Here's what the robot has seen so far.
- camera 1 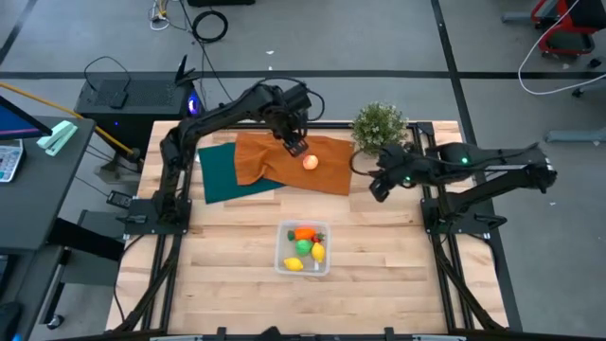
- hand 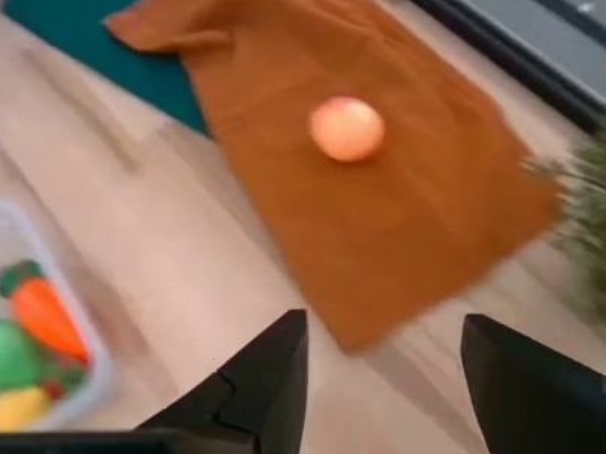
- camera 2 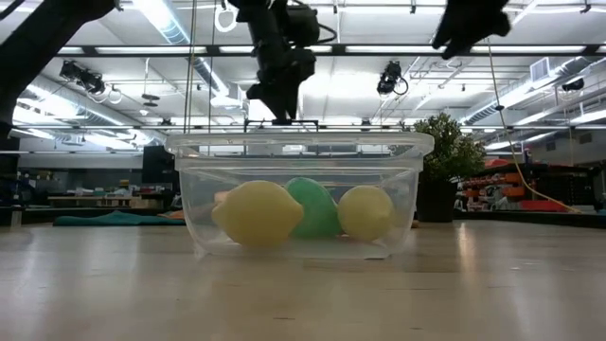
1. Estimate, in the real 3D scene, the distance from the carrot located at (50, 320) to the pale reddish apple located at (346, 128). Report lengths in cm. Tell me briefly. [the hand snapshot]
It comes to 25.7 cm.
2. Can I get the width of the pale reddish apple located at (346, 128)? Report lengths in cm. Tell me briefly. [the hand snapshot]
It measures about 6.2 cm.
